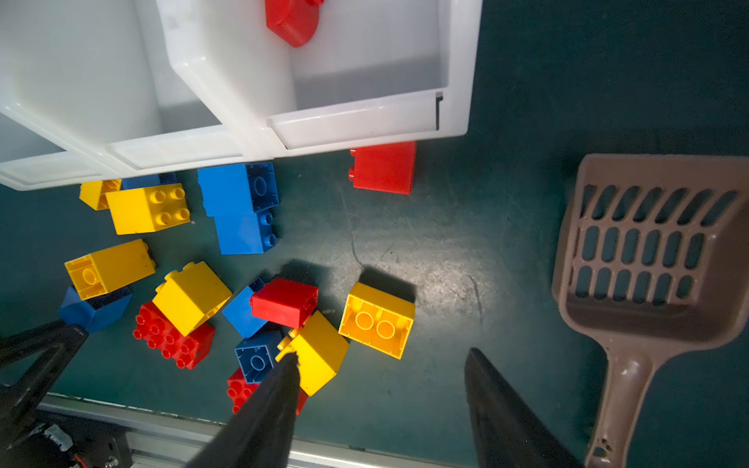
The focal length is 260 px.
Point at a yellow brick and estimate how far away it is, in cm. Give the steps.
Pixel: (102, 272)
Edge pixels: (104, 249), (118, 288)
Size in pixels = √((118 - 104)² + (288 - 249)²) = 41 px
Physical size ≈ 3.2 cm
Depth = focal length · physical size / size in pixels = 260 · 3.2 / 41 = 20.3 cm
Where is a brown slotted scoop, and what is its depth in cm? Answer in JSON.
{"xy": [651, 285], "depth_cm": 16.3}
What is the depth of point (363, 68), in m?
0.172
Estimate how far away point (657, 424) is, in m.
0.180
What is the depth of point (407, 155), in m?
0.167
